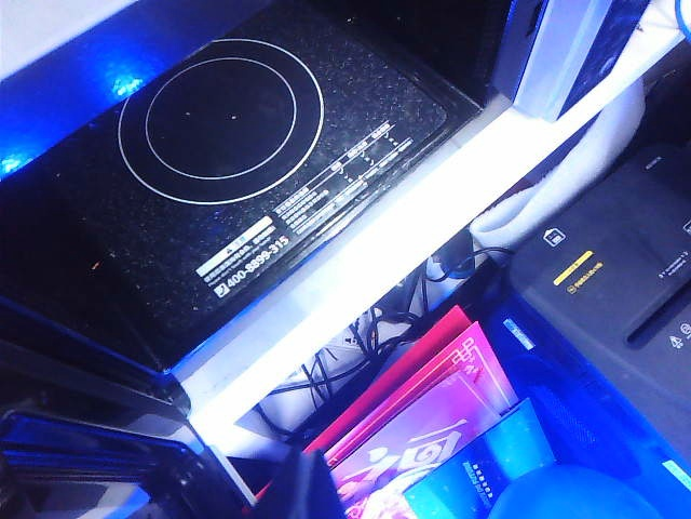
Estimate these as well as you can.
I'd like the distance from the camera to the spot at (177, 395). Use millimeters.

Depth: 311mm.

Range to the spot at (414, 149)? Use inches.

14.3in or so.

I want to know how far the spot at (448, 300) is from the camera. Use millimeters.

The spot at (448, 300) sits about 781mm away.

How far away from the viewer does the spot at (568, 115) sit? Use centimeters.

Looks like 42.7cm.

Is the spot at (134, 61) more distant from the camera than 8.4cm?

yes

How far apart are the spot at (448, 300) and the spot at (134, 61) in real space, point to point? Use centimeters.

Best guess: 68.1cm.

